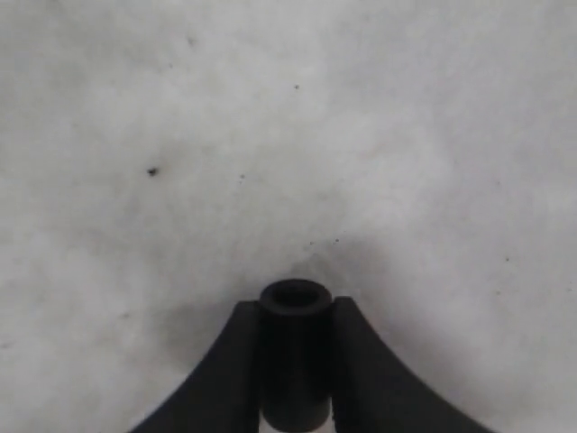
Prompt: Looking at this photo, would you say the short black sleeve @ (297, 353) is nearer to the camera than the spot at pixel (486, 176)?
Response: yes

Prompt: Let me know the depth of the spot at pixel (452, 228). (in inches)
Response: 5.0 in

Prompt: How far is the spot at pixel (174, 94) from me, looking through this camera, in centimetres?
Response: 10.7 cm

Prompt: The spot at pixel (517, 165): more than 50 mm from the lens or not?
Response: yes

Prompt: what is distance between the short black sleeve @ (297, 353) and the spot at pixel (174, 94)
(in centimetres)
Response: 6.8 cm

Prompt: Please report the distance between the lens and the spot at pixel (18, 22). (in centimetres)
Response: 9.8 cm

